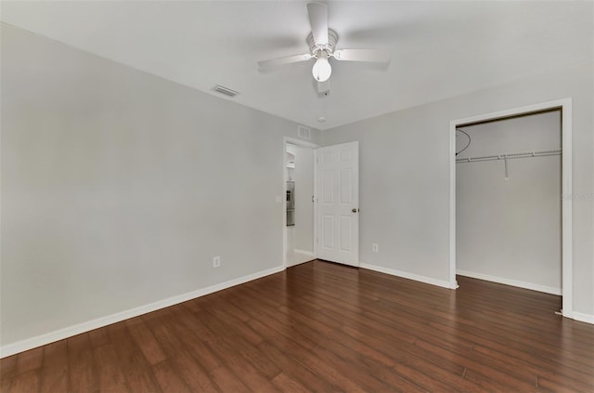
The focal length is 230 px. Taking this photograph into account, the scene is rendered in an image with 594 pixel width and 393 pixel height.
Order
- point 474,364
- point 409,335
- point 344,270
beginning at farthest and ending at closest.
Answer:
point 344,270, point 409,335, point 474,364

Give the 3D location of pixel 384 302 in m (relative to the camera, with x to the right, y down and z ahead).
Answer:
(1.03, 1.24, 2.73)

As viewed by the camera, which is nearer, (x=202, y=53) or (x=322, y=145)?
(x=202, y=53)

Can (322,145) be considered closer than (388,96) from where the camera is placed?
No

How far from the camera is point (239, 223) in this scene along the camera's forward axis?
3.34 meters

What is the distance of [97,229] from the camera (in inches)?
87.4

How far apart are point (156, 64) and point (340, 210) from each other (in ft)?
10.9

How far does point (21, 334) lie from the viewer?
1.88 meters

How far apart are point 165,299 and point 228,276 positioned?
0.79 m

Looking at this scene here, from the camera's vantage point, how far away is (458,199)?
12.0ft

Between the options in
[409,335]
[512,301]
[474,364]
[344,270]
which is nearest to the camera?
[474,364]

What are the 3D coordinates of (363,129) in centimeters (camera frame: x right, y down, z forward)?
(114, -115, 402)

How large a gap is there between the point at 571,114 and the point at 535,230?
4.96 ft

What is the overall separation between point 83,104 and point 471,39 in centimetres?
351

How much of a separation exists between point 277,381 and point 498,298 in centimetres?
286

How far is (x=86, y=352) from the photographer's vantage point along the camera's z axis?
73.6 inches

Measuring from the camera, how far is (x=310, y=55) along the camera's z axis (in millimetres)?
1911

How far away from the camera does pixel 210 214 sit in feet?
9.95

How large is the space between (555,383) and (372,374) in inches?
46.4

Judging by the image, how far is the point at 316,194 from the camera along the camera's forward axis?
4.61m

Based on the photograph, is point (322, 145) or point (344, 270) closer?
point (344, 270)

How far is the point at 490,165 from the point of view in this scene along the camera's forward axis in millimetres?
3422

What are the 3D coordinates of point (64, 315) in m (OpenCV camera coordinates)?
(-2.04, 1.04, 2.05)
